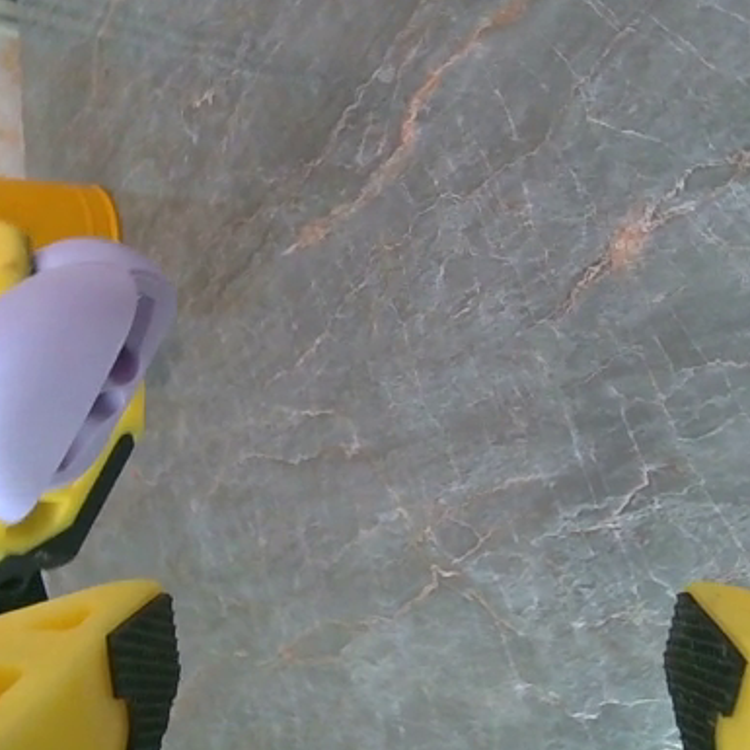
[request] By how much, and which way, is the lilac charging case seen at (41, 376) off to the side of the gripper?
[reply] 0.059 meters to the left
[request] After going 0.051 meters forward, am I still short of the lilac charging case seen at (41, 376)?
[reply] no
